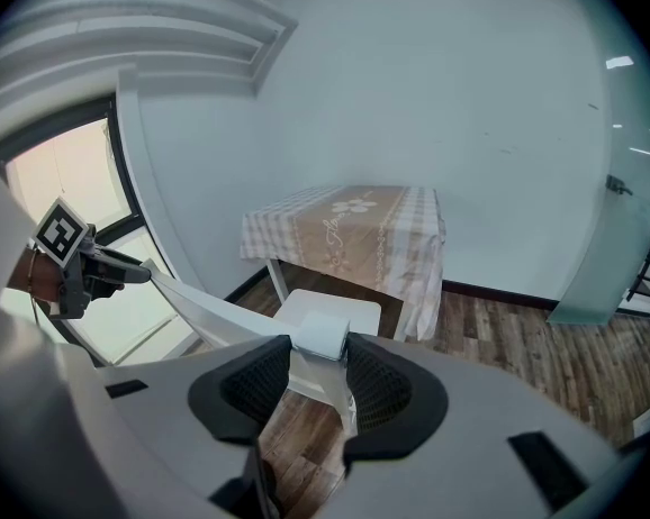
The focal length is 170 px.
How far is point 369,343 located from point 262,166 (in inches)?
61.04

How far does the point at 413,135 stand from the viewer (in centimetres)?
75.4

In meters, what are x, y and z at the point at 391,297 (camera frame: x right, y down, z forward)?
(0.487, 0.276, 1.190)

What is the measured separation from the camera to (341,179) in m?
1.091

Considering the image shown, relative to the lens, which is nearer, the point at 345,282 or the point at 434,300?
the point at 434,300

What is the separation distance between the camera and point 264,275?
155.1 cm

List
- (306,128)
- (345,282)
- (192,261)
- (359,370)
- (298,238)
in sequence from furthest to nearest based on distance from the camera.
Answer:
(345,282)
(306,128)
(192,261)
(298,238)
(359,370)

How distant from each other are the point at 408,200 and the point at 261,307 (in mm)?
1210

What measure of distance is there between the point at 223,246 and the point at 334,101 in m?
1.252

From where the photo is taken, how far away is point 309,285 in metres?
1.409

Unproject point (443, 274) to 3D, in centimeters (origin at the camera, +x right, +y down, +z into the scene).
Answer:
(83.6, 11.3, 107.3)

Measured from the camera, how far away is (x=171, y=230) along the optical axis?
0.769 metres

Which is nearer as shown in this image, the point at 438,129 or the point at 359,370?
the point at 359,370

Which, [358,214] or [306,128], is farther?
[306,128]

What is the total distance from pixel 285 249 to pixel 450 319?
3.642ft

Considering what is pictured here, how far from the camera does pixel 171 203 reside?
0.745m

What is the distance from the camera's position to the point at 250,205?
1.258m

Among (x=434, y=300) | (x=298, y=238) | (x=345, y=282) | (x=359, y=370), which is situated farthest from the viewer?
(x=345, y=282)

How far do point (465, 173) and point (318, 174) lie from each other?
935 mm

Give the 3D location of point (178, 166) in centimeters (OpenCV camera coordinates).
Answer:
(-86.8, -54.6, 72.2)

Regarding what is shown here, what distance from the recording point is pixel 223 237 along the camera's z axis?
1109 millimetres

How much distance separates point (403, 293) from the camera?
1.693 ft

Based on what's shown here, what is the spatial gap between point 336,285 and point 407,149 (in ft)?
3.504
